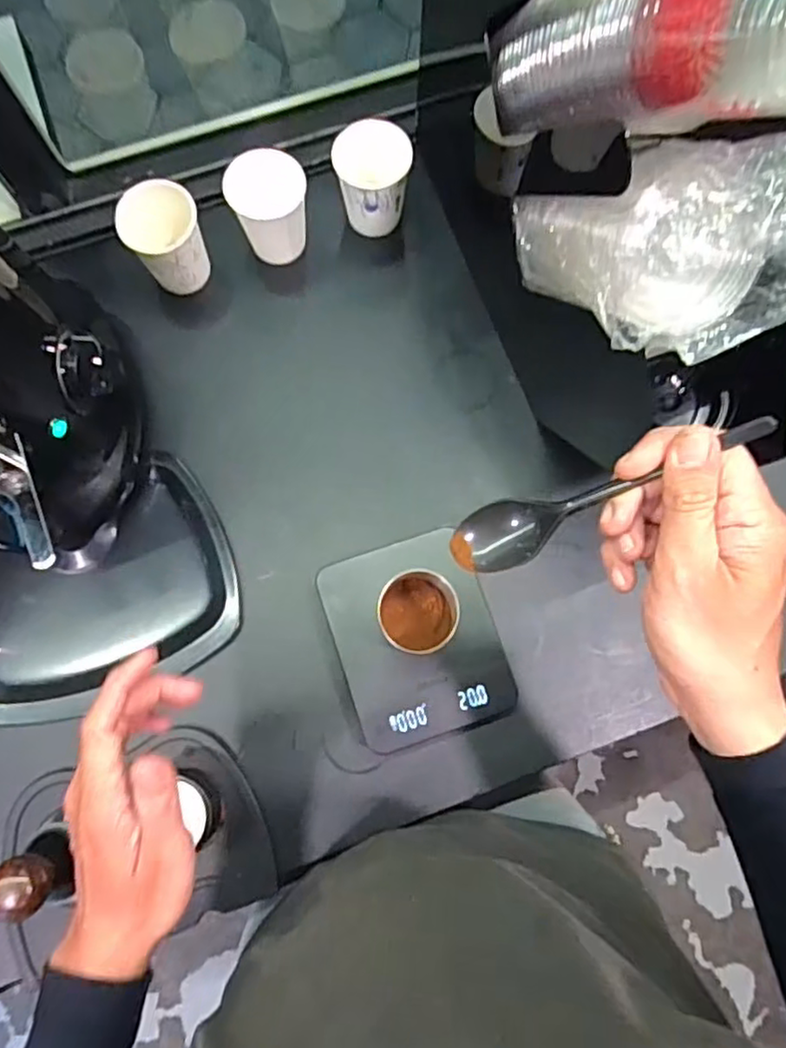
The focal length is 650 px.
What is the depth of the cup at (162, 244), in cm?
58.7
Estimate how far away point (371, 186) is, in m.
0.573
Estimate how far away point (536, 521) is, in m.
0.298
